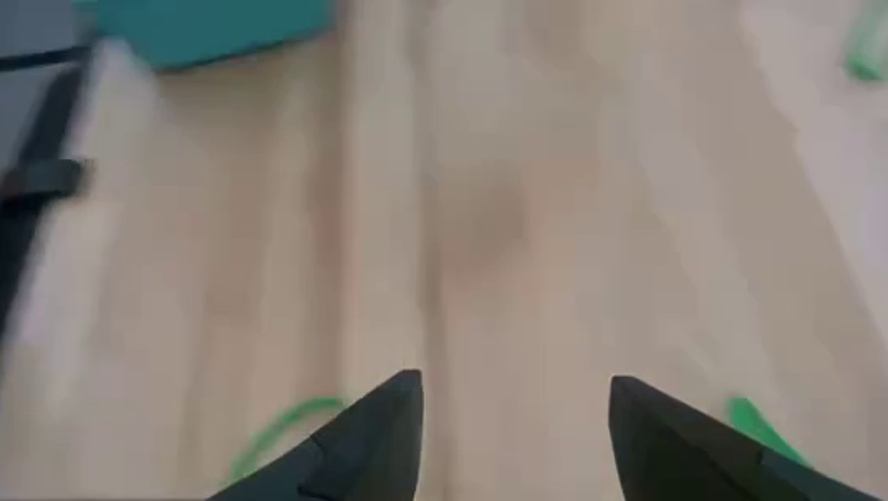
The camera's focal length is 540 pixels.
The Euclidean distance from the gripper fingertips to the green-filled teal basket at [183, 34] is 33.9cm.
